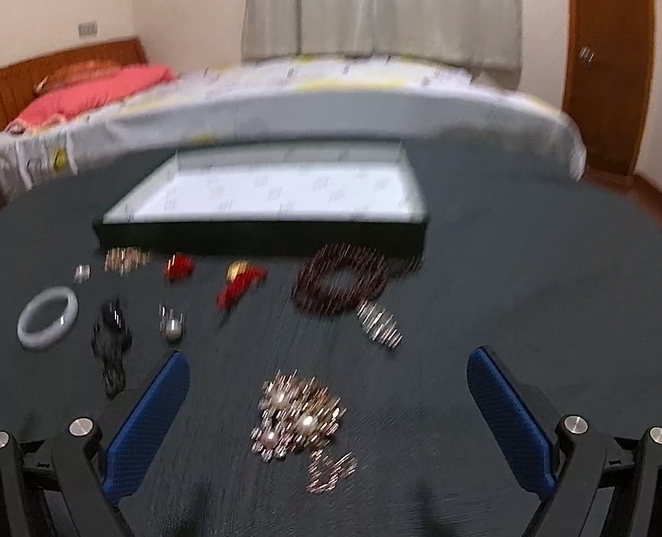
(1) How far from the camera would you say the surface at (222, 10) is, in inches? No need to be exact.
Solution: 66 in
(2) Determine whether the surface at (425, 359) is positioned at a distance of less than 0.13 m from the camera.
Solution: nope
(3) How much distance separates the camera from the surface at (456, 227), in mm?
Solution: 321 mm
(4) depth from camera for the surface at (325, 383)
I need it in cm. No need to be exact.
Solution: 19 cm
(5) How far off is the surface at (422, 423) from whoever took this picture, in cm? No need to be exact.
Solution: 17 cm
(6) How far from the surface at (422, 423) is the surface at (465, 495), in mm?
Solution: 47 mm
